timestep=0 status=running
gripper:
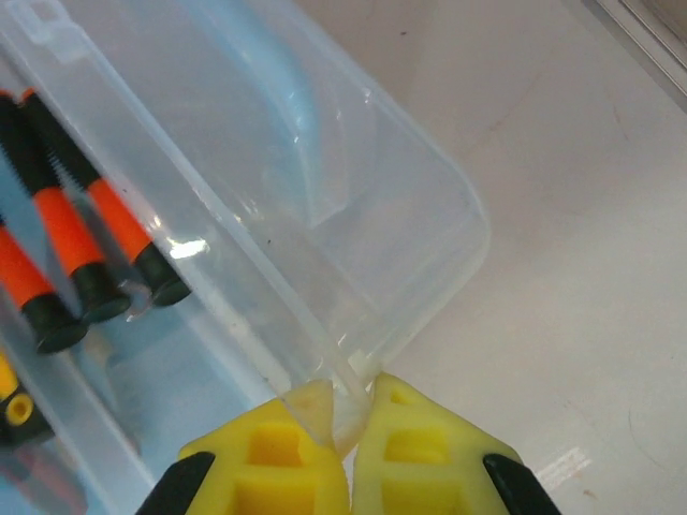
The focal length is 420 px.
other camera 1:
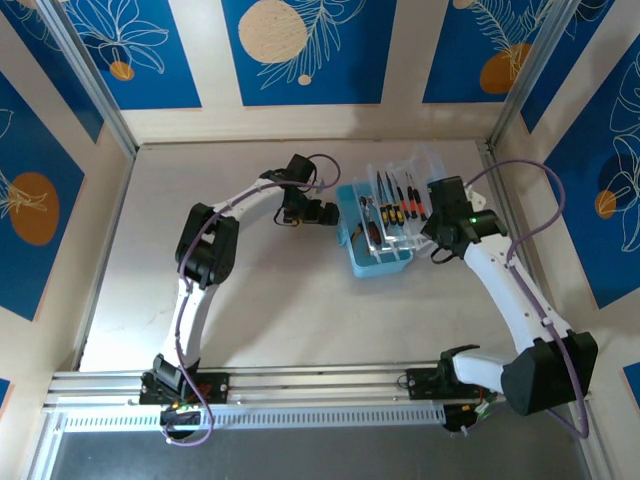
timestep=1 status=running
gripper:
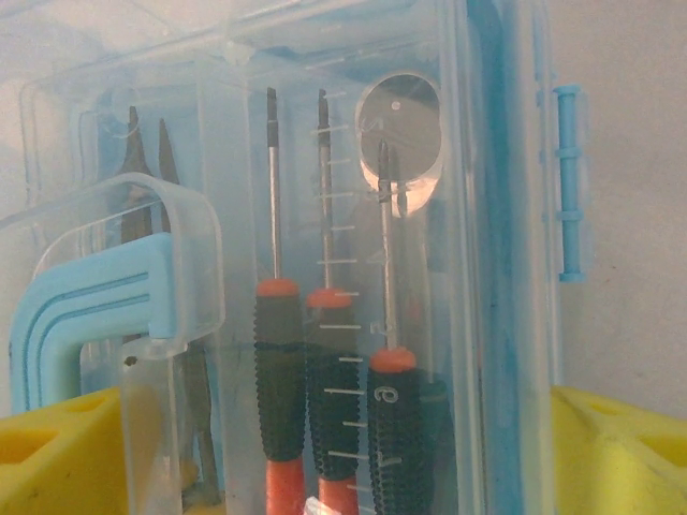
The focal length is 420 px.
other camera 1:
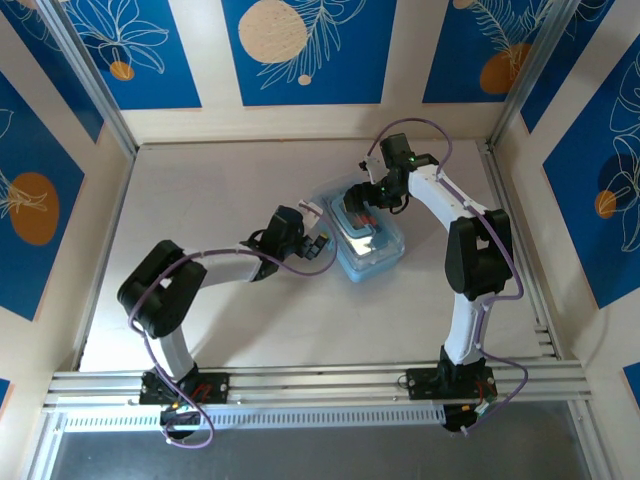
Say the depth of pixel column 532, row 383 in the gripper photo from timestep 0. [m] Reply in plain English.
Around 0.250 m.
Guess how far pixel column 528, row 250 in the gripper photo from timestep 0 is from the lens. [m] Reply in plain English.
I'd say 0.260 m.
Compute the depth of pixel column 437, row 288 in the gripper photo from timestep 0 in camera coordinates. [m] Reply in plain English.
Looks like 0.264 m.
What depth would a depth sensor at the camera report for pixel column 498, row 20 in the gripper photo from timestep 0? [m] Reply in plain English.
Pixel column 498, row 20 in the gripper photo from timestep 0 sits about 0.282 m away.
